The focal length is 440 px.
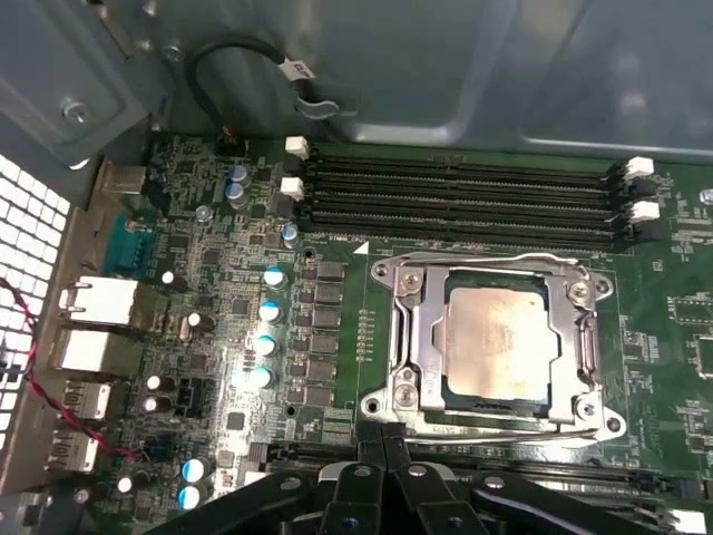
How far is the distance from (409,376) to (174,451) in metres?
0.096

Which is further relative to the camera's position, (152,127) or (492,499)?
(152,127)

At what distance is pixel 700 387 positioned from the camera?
6.89 inches

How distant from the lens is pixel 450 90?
0.177 metres

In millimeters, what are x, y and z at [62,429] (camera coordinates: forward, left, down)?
(160, 106, 57)

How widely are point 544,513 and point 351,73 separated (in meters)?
0.159

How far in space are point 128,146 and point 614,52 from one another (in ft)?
0.635

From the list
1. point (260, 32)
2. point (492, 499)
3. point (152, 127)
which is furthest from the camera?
point (152, 127)

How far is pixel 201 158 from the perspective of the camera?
209mm

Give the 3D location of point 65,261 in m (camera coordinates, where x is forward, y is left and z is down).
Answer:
(0.159, 0.105, -0.004)

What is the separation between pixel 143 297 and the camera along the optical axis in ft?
0.547

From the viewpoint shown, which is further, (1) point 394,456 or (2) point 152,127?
(2) point 152,127

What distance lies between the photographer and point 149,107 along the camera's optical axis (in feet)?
0.529

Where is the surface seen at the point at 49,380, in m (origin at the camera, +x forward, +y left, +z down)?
(0.155, 0.108, 0.038)

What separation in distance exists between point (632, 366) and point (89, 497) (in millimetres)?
214

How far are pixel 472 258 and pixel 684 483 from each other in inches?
4.22

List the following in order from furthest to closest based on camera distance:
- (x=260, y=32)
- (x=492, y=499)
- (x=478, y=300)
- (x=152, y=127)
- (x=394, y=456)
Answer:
(x=152, y=127) > (x=478, y=300) > (x=260, y=32) > (x=394, y=456) > (x=492, y=499)

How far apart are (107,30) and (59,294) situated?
0.090m

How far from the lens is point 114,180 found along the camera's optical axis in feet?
0.584

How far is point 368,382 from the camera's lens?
0.177 meters

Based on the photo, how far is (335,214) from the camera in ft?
0.647

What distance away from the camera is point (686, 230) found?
0.637 ft
